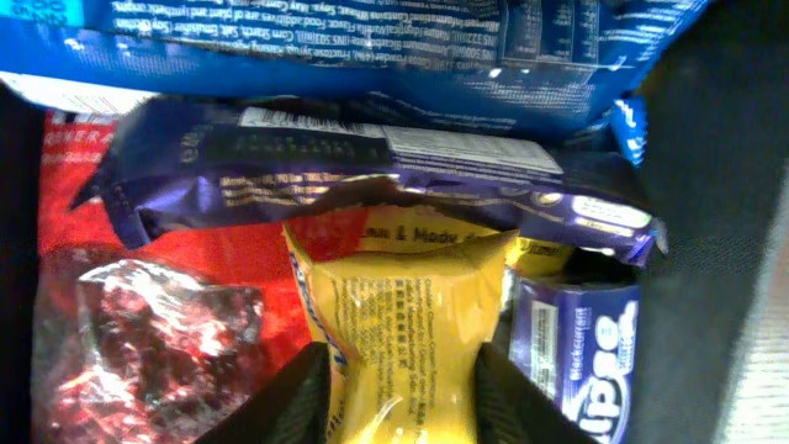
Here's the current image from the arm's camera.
(1) Hey, the gripper's getting a bit close to the blue wrapper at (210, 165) — which way should it scoot sideways to line up?
Solution: left
(2) Quick one: down or up in the image to get the gripper clear of the blue wrapper?
Solution: down
(3) Which side of the image would the yellow packet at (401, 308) move toward on its way to the blue wrapper, the left or the right?
Solution: left
(4) Compared with the yellow packet, is the blue wrapper down or up in the picture?
Solution: up
